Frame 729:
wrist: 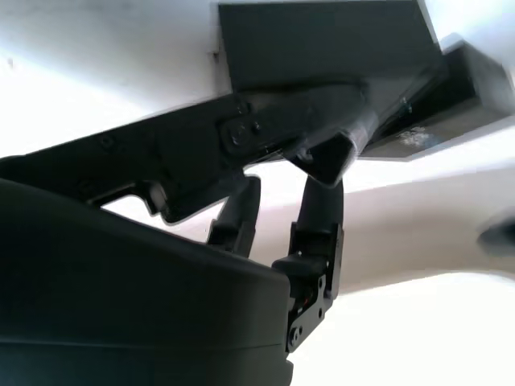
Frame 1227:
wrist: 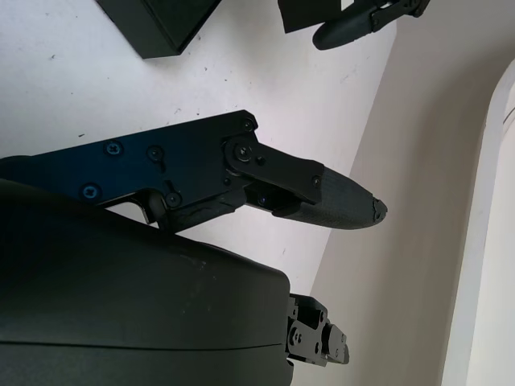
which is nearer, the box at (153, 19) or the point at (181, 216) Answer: That's the point at (181, 216).
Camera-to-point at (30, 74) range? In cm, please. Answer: The depth is 18 centimetres.
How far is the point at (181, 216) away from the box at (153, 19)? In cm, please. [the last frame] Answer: The distance is about 16 centimetres.
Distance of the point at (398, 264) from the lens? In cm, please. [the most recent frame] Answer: Its depth is about 62 centimetres.
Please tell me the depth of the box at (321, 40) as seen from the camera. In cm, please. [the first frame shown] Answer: It's about 12 centimetres away.
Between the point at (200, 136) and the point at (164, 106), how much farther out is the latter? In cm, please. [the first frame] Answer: Roughly 9 centimetres farther from the camera.
